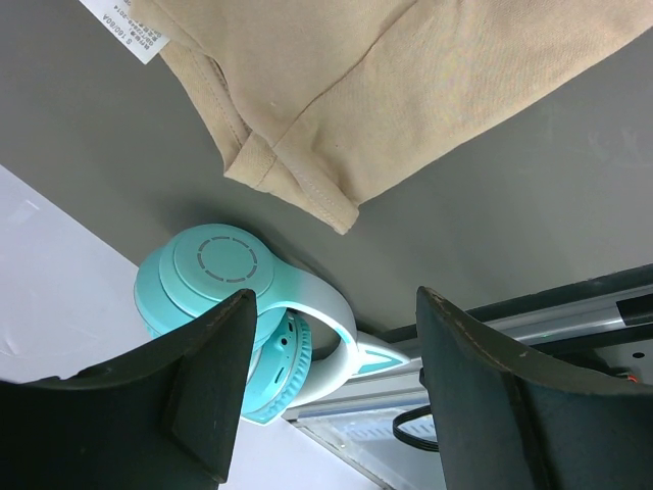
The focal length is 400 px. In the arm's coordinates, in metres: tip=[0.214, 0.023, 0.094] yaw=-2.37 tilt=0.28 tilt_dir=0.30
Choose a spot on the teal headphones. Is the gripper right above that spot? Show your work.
Teal headphones: pixel (211, 260)
Going straight down, the gripper lands at: (370, 189)
Offset right in the image ≈ -0.080 m
Offset up in the image ≈ -0.038 m
Image right, in the arm's axes = (cos(yaw), sin(yaw)) = (cos(-2.37), sin(-2.37)) = (-0.717, -0.697)
Image up, in the arm's axes = (-sin(yaw), cos(yaw)) = (0.697, -0.717)
Move = offset right × image right + offset up × image up = -0.080 × (-0.717, -0.697) + (-0.038) × (0.697, -0.717) = (0.031, 0.083) m
New position = tip + move = (0.214, 0.023) + (0.031, 0.083) = (0.245, 0.106) m
Distance to move = √(0.031² + 0.083²) = 0.089 m
Lined up (within 0.02 m)? 0.089 ≥ 0.02, so no
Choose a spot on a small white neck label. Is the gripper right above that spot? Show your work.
Small white neck label: pixel (141, 40)
Going straight down, the gripper lands at: (370, 189)
Offset right in the image ≈ -0.097 m
Offset up in the image ≈ 0.068 m
Image right, in the arm's axes = (cos(yaw), sin(yaw)) = (cos(-2.37), sin(-2.37)) = (-0.717, -0.697)
Image up, in the arm's axes = (-sin(yaw), cos(yaw)) = (0.697, -0.717)
Move = offset right × image right + offset up × image up = -0.097 × (-0.717, -0.697) + 0.068 × (0.697, -0.717) = (0.117, 0.019) m
New position = tip + move = (0.214, 0.023) + (0.117, 0.019) = (0.331, 0.042) m
Distance to move = √(0.117² + 0.019²) = 0.119 m
Lined up (within 0.02 m)? 0.119 ≥ 0.02, so no
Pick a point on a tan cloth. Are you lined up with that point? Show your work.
Tan cloth: pixel (324, 101)
Going straight down, the gripper lands at: (370, 189)
Offset right in the image ≈ -0.022 m
Offset up in the image ≈ 0.044 m
Image right, in the arm's axes = (cos(yaw), sin(yaw)) = (cos(-2.37), sin(-2.37)) = (-0.717, -0.697)
Image up, in the arm's axes = (-sin(yaw), cos(yaw)) = (0.697, -0.717)
Move = offset right × image right + offset up × image up = -0.022 × (-0.717, -0.697) + 0.044 × (0.697, -0.717) = (0.046, -0.016) m
New position = tip + move = (0.214, 0.023) + (0.046, -0.016) = (0.260, 0.007) m
Distance to move = √(0.046² + (-0.016)²) = 0.049 m
Lined up (within 0.02 m)? 0.049 ≥ 0.02, so no
